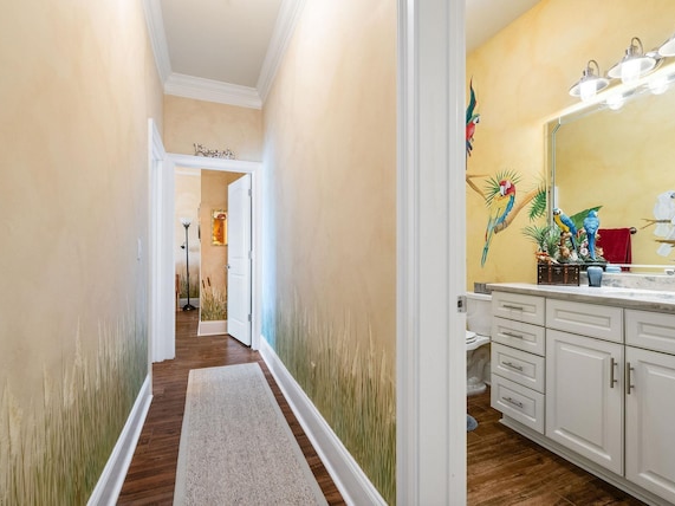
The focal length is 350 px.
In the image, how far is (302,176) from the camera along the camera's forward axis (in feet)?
7.86

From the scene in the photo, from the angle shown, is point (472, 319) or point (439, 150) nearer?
point (439, 150)

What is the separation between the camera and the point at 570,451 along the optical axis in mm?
1768

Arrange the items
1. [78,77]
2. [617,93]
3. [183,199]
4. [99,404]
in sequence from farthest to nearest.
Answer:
[183,199] → [617,93] → [99,404] → [78,77]

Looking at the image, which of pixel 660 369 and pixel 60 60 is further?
pixel 660 369

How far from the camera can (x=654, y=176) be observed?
1930mm

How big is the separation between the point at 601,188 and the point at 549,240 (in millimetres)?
446

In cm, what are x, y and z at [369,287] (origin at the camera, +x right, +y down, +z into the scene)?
(13, 14, 142)

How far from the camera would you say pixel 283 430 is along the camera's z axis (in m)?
2.13

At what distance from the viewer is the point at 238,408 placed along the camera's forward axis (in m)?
2.44

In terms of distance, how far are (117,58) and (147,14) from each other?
100cm

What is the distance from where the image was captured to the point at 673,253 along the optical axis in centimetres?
185

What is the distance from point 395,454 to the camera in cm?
120

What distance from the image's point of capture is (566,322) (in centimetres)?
179

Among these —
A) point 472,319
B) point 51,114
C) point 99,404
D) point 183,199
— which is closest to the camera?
point 51,114

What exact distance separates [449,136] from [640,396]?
4.58 ft

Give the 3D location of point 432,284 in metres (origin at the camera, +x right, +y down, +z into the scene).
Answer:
(0.30, 0.10, 1.09)

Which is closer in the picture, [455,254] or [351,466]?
[455,254]

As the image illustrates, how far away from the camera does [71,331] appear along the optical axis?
118 cm

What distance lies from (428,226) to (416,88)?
0.43m

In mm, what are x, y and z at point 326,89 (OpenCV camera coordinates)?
(-56, -895, 1909)

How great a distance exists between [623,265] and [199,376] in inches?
129

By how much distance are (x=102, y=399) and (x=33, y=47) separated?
1.31 metres
